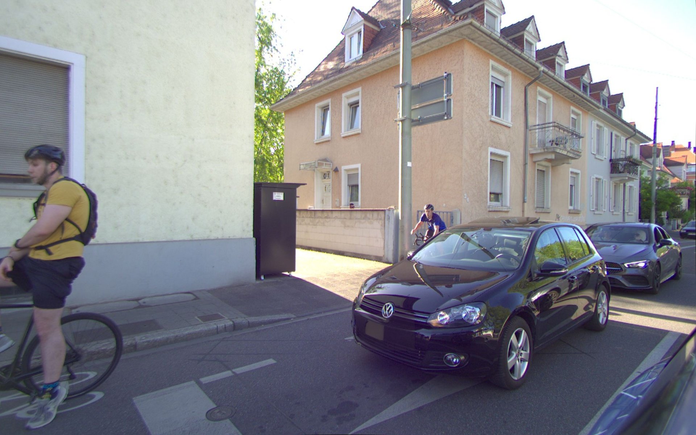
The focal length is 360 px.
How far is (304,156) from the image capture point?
19.4 meters

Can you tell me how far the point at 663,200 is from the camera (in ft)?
104

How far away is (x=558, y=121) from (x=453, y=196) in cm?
616

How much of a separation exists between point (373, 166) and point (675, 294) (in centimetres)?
1043

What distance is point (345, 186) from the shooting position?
55.4ft

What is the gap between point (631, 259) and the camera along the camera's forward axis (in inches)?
280

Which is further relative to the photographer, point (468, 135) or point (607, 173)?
point (607, 173)

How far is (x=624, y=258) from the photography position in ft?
23.4

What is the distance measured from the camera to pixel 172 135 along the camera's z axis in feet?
20.5

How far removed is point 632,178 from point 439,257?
27.4 metres

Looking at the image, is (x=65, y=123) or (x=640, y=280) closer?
(x=65, y=123)

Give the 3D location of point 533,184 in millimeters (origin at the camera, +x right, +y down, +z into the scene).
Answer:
(8236, -1203, 15614)

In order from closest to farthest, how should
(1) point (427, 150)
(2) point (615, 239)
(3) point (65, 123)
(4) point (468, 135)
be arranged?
(3) point (65, 123)
(2) point (615, 239)
(4) point (468, 135)
(1) point (427, 150)

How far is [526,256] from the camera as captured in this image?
377 centimetres

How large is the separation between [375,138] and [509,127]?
5.26 meters

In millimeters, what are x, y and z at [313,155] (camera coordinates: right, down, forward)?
(-1563, -2896, 18764)

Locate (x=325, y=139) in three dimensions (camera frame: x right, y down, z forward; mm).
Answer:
(-884, -3543, 17818)

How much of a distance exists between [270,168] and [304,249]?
16636 millimetres

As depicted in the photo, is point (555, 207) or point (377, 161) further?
point (555, 207)

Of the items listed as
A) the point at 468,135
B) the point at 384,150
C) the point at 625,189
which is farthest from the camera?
the point at 625,189

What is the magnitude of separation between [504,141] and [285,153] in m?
11.9

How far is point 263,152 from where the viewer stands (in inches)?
1111

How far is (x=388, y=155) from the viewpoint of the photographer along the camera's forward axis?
48.3 ft
